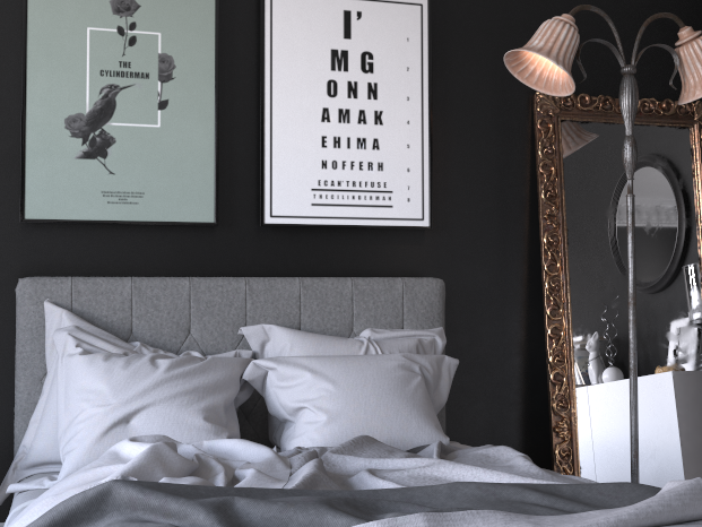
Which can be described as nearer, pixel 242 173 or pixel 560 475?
pixel 560 475

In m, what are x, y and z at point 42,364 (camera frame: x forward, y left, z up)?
(3.95, 1.20, -0.39)

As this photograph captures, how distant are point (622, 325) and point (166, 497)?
10.0ft

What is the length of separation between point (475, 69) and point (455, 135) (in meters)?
0.33

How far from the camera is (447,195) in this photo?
462 centimetres

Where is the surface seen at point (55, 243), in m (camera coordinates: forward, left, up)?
(4.14, 1.20, 0.08)

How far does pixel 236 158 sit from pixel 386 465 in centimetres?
181

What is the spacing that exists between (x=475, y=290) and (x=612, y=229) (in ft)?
2.43

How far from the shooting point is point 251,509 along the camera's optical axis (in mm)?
2182

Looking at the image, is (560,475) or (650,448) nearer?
(560,475)

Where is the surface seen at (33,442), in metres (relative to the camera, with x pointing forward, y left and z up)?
(3.74, 1.17, -0.66)

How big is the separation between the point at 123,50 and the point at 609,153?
7.58 ft

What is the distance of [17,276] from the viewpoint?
13.4 ft

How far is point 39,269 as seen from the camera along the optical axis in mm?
4119

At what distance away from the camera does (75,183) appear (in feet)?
13.5

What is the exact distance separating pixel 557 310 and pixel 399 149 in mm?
1041

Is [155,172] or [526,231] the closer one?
[155,172]

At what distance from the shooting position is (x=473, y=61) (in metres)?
4.68

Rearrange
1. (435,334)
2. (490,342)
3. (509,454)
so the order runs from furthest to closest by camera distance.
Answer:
1. (490,342)
2. (435,334)
3. (509,454)

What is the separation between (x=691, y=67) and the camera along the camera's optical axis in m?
4.19

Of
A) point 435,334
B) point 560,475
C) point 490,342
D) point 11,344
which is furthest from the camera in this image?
point 490,342

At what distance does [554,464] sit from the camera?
4525 millimetres

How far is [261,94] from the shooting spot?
14.2 feet
